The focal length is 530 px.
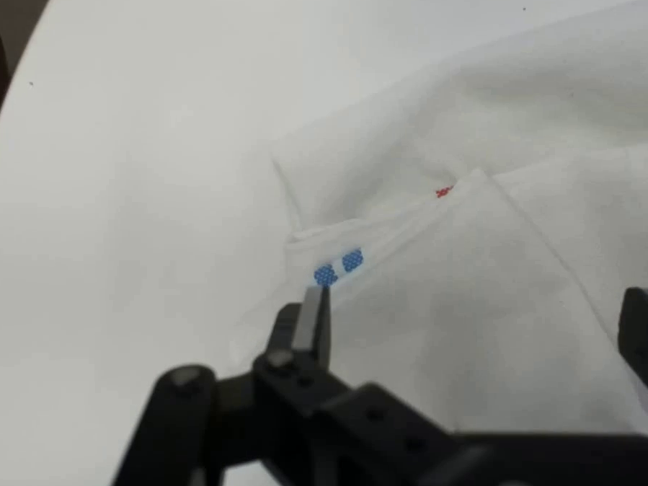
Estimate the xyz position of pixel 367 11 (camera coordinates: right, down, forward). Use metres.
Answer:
(0.020, -0.107, 0.246)

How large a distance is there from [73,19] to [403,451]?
294 millimetres

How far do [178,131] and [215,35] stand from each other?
53 mm

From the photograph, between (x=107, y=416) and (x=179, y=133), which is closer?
(x=179, y=133)

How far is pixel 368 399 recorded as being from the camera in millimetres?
94

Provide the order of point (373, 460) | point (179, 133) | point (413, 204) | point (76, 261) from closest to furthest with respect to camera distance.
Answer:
point (373, 460)
point (413, 204)
point (179, 133)
point (76, 261)

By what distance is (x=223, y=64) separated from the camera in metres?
0.273

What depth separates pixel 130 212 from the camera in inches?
12.17

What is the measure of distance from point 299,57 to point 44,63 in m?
0.145

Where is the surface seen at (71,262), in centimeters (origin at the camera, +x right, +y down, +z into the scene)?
(-14.8, 1.2, 32.9)

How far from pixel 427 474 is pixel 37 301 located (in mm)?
327

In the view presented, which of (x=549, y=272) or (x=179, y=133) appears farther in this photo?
(x=179, y=133)

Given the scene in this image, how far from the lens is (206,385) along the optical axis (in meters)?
0.106

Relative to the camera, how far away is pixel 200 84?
279 millimetres

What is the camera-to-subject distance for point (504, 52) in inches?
8.49

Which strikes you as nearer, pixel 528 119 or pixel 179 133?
pixel 528 119

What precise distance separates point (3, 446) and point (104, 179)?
21.2 cm

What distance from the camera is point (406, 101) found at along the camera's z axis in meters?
0.235

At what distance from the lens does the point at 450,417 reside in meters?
0.221

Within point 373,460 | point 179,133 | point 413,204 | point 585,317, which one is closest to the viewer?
point 373,460

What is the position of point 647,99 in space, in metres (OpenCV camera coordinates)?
(0.128, -0.057, 0.199)

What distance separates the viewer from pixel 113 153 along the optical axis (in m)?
0.303

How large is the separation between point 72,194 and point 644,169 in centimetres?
29.4
